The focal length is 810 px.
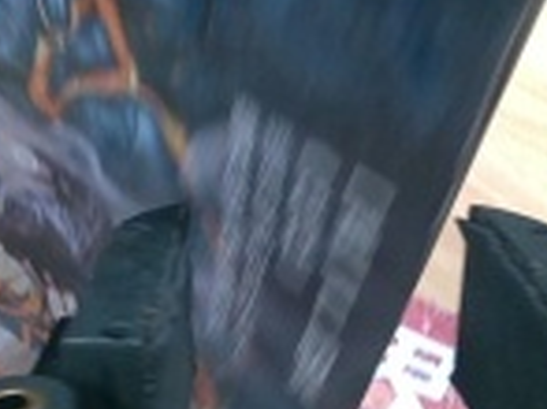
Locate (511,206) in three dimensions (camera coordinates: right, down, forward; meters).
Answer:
(0.101, 0.001, 0.345)

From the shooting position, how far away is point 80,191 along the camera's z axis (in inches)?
6.64

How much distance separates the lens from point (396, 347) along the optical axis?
0.265 m

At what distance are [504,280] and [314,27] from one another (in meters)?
0.041

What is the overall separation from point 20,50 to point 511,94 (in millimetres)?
293

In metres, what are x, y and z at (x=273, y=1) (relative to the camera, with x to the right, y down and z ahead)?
(0.000, -0.027, 0.109)

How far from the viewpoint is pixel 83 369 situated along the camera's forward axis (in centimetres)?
7.2

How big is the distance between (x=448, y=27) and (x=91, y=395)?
0.193 feet

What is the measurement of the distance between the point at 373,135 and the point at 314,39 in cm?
1.6

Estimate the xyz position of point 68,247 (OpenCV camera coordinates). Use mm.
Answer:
(-48, 10, 190)

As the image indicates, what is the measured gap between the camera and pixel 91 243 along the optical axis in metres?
0.181

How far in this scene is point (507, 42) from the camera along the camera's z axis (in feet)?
0.309

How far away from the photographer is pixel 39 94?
0.503 feet

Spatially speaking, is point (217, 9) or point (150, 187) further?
point (150, 187)

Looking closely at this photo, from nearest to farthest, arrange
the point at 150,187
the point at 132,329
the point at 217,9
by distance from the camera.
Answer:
the point at 132,329 → the point at 217,9 → the point at 150,187

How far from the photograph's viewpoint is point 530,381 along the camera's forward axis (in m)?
0.084

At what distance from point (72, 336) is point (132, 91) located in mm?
71

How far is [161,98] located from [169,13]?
17 millimetres

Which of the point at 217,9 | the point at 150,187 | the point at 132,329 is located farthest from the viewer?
the point at 150,187

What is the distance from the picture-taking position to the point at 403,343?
26.6 cm

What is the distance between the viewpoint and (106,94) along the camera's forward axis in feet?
0.467
